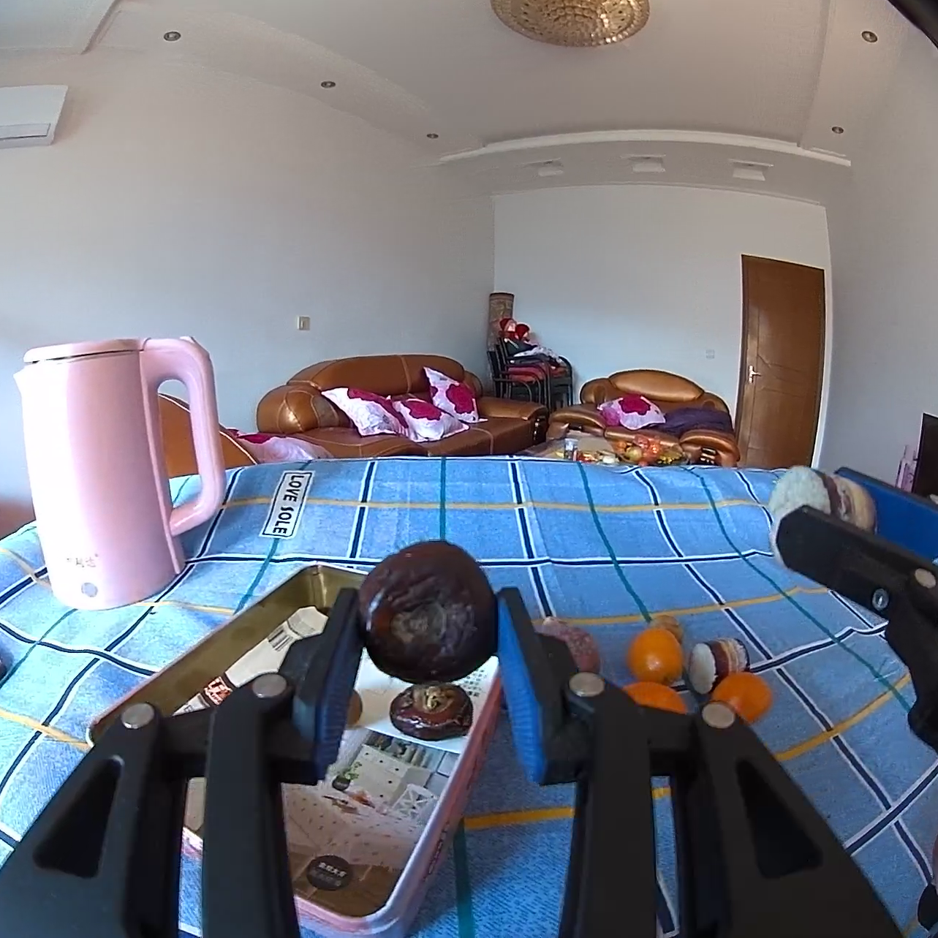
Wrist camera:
(1) I'm curious how wide the dark round fruit is.
Solution: Approximately 0.033 metres.
(2) Which is nearer in depth, the blue checked table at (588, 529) or the pink tin?
Solution: The pink tin.
(3) Which of the two, the dark round fruit or the kettle, is further from the camera?
Solution: The kettle.
